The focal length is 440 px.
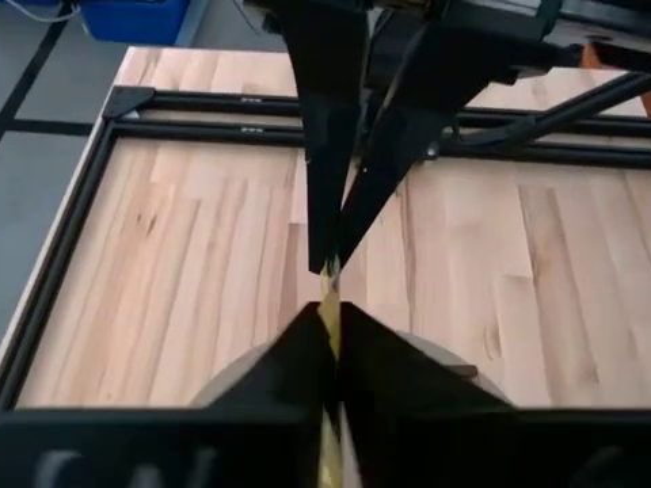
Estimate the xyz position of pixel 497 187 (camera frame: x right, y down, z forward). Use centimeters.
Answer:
(21.2, -7.0, 56.3)

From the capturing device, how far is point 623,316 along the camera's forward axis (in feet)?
1.596

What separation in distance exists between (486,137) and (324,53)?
508mm

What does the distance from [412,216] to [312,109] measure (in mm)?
435

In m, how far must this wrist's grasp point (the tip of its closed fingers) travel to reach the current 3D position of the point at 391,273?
0.395

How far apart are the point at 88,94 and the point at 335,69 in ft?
6.664

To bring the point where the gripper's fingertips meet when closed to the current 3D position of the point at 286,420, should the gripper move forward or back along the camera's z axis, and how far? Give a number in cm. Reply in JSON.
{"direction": "back", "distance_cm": 7.4}

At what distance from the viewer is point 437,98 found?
0.364ft

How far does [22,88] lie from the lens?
1.777m

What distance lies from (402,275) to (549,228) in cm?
19.1

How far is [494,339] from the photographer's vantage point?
46.6cm

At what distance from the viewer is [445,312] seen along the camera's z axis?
47.8 centimetres

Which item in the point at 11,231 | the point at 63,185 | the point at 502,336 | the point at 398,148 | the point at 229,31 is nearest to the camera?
the point at 398,148

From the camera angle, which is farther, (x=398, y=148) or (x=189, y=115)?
(x=189, y=115)

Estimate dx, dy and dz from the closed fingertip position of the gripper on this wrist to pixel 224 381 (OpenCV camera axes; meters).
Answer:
(-0.102, 0.116, 0.316)

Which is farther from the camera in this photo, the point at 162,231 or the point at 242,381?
the point at 162,231

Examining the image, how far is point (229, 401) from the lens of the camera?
0.196 feet

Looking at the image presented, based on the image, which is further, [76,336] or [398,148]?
[76,336]

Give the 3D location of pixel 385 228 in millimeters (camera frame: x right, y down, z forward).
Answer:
(70, -18, 526)

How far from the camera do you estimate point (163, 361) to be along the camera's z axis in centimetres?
43.5

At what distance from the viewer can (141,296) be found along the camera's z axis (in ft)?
1.536

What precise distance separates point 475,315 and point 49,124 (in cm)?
184.1

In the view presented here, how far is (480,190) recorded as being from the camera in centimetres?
56.0

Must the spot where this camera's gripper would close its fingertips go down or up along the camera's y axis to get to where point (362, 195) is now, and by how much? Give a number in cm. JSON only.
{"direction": "up", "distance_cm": 3.4}

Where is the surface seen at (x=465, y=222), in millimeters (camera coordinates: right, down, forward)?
(165, -25, 535)

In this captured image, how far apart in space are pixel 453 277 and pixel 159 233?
0.342m

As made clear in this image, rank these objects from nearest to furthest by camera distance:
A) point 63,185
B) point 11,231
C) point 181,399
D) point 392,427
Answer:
point 392,427 < point 181,399 < point 11,231 < point 63,185
